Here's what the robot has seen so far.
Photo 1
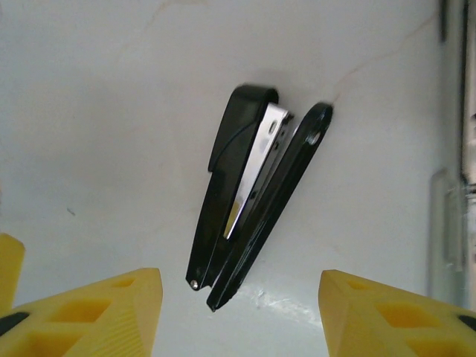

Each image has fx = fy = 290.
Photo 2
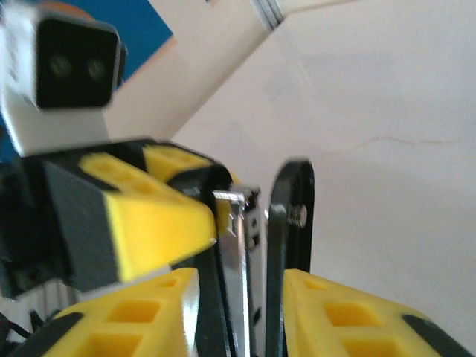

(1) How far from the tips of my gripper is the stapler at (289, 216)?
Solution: roughly 1.1 inches
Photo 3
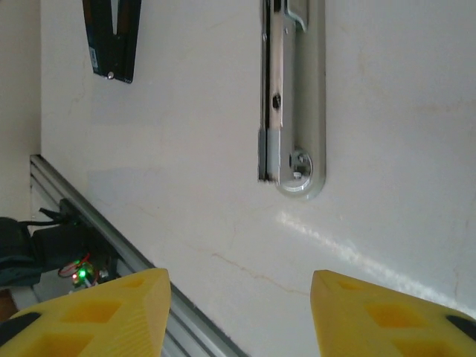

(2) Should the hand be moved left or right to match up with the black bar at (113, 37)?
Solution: left
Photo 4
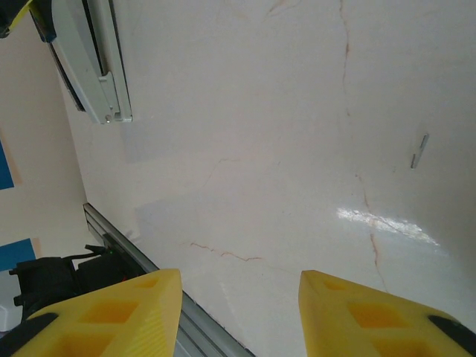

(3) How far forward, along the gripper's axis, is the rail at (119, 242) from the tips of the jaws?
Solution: roughly 12.3 inches
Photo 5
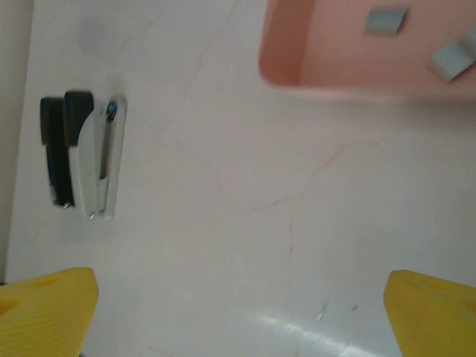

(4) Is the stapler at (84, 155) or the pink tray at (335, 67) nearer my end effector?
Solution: the pink tray
